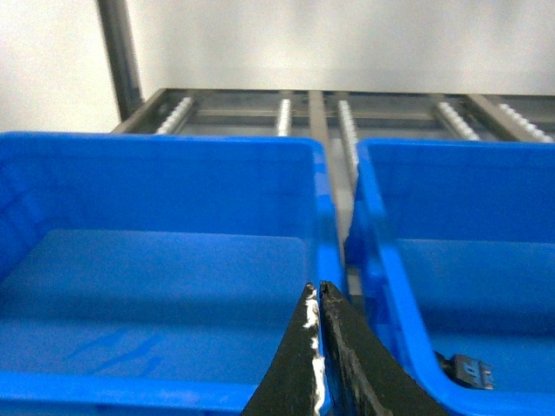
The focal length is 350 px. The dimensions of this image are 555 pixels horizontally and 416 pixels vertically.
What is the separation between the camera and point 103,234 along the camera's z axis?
1.716 feet

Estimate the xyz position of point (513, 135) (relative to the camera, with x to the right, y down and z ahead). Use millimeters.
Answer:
(565, -175, 830)

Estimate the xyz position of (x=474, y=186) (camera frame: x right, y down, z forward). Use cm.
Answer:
(26.1, -2.8, 46.1)

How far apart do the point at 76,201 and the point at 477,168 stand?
54.5cm

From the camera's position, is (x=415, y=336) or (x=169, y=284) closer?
(x=415, y=336)

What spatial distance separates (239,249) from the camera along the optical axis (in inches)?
19.53

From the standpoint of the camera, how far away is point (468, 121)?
3.199 ft

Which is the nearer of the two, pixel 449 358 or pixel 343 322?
pixel 343 322

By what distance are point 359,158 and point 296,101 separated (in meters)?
0.686

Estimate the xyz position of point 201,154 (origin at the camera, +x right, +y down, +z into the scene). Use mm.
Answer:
(-95, -67, 446)

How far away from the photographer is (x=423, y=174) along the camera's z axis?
45.1 centimetres

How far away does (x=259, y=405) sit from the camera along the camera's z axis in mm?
60

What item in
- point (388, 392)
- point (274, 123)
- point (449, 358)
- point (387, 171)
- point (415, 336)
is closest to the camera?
point (388, 392)

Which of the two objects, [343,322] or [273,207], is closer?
[343,322]

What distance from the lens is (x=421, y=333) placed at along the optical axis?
0.214 m

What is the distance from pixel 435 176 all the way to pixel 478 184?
0.203 feet

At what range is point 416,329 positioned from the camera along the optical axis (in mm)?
216

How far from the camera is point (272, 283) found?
0.451 m

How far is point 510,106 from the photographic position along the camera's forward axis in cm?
102.9

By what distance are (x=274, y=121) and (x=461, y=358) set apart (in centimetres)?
84.0

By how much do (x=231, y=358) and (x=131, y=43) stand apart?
818 mm

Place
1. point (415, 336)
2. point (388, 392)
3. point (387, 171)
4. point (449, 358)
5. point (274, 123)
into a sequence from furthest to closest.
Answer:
point (274, 123)
point (387, 171)
point (449, 358)
point (415, 336)
point (388, 392)

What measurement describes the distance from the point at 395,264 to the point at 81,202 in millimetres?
440
